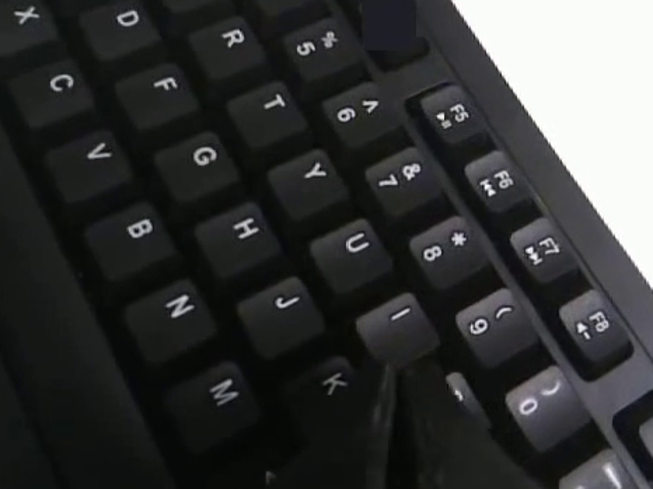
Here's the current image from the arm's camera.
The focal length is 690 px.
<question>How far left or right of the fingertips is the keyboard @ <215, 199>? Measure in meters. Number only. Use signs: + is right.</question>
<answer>-0.038</answer>
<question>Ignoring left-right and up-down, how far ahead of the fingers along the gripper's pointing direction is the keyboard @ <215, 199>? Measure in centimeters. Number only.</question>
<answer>4.2</answer>
